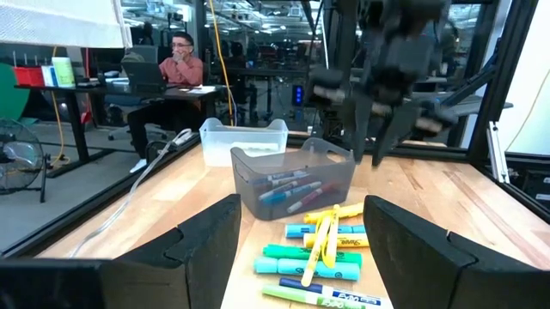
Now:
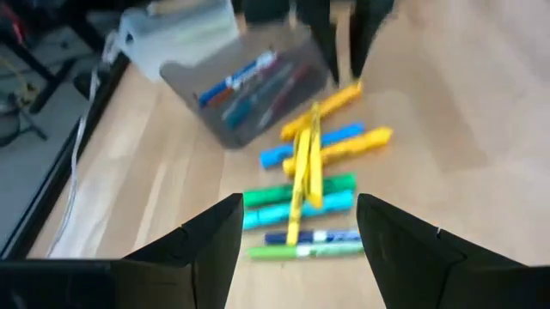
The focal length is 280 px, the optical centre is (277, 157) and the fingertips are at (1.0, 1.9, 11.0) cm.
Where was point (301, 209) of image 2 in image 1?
[316, 264]
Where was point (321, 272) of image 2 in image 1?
out of view
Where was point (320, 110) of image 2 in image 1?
[339, 210]
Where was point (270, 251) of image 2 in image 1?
[282, 290]
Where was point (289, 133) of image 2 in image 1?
[312, 218]
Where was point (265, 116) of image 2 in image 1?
[296, 204]
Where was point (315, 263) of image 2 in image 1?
out of view
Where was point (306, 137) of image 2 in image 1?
[327, 221]
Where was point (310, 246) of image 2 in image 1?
[318, 295]
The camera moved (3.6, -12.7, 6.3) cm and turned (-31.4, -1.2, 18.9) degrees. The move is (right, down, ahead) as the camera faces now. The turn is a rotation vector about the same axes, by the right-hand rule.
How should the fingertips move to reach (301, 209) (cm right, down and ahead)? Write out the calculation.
In image 1: (316, 264)
Lens distortion: small
Corrected for the turn = (316, 264) rotated by (31.4, 1.2, -18.9) degrees = (327, 89)
Parallax in y = 89 - 209 = -120 px
Pixels from centre = 89 - 157 = -68 px
Depth = (focal length * move down - pixels from centre * move ahead) / parallax = (280 * (-12.7) - (-68) * 6.3) / (-120) = (-3556 - (-428.4)) / (-120) = -3127.6 / (-120) = 26.1 cm
Right of the camera = (x - centre x) * depth / focal length = (301 - 277) * 26.1 / 280 = 2.2 cm
Down from the camera = (y - centre y) * depth / focal length = (209 - 157) * 26.1 / 280 = 4.8 cm
Offset = (right, down, depth) - fingertips = (2.2, 4.8, 26.1) - (1.0, 1.9, 11.0) = (1.2, 2.9, 15.1) cm
Is that point where the fingertips would close? no
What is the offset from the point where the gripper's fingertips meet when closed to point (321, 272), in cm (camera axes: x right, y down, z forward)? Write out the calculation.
In image 1: out of view, so can't triangulate
Estimated depth ~ 24.2 cm
Right of the camera = (x - centre x) * depth / focal length = (321 - 277) * 24.2 / 280 = 3.8 cm
Down from the camera = (y - centre y) * depth / focal length = (272 - 157) * 24.2 / 280 = 9.9 cm
Offset = (right, down, depth) - fingertips = (3.8, 9.9, 24.2) - (1.0, 1.9, 11.0) = (2.8, 8.0, 13.2) cm
Is that point where the fingertips would close? no
